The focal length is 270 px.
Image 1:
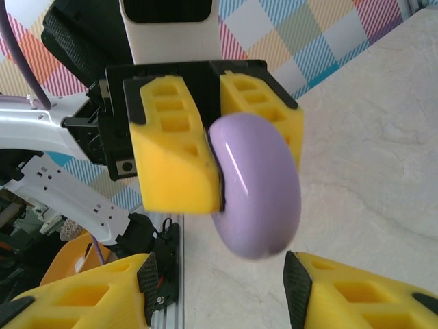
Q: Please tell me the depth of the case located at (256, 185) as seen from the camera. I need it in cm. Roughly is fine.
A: 7 centimeters
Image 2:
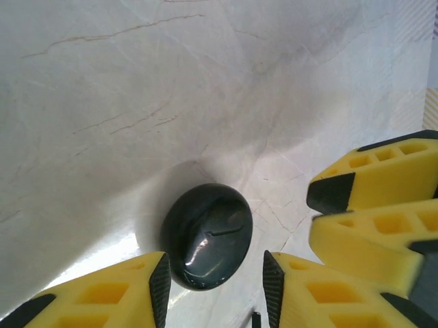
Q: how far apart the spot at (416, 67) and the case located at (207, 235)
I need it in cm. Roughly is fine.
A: 45 centimeters
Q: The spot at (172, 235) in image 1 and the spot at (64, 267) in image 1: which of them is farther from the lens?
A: the spot at (64, 267) in image 1
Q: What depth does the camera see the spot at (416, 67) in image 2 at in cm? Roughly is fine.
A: 39 centimeters
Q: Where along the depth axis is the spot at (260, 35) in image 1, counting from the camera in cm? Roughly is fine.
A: 64 centimeters
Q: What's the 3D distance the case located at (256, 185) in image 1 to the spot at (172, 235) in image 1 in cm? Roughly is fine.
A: 58 centimeters
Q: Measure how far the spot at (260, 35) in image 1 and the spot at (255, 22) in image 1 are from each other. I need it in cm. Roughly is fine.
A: 3 centimeters
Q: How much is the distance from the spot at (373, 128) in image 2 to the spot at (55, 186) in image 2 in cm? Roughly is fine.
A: 32 centimeters
